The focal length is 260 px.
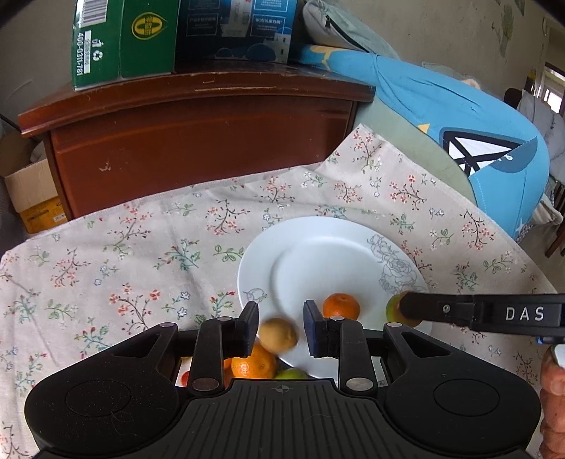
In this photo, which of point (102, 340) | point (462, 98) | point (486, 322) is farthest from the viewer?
point (462, 98)

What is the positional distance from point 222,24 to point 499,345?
68.1 centimetres

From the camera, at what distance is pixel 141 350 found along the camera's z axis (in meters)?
0.077

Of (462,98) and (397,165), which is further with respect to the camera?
(397,165)

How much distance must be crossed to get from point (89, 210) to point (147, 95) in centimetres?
16.3

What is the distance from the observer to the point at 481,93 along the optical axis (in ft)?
0.733

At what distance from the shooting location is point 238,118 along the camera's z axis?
301mm

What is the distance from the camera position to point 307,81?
293mm

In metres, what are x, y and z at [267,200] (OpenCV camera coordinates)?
(-0.022, -0.060, 0.356)

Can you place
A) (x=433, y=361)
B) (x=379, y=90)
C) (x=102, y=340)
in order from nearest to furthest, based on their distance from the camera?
(x=433, y=361)
(x=102, y=340)
(x=379, y=90)

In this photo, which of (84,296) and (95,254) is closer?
(84,296)

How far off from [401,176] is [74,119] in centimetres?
41.7

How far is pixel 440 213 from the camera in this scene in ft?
1.034

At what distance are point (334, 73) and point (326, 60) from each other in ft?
0.178

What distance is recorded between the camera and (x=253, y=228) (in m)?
0.310

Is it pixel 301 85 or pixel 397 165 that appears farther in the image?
pixel 397 165

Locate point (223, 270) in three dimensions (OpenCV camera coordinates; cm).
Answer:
(-6.0, 2.7, 25.9)

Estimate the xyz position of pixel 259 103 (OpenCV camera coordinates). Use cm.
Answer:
(-3.0, -17.8, 29.9)

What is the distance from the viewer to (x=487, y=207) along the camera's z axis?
0.255m

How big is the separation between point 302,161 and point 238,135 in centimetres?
12.4

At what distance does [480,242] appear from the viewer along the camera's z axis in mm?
272

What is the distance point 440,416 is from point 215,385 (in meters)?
0.055

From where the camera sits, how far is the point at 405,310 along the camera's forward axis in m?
0.161
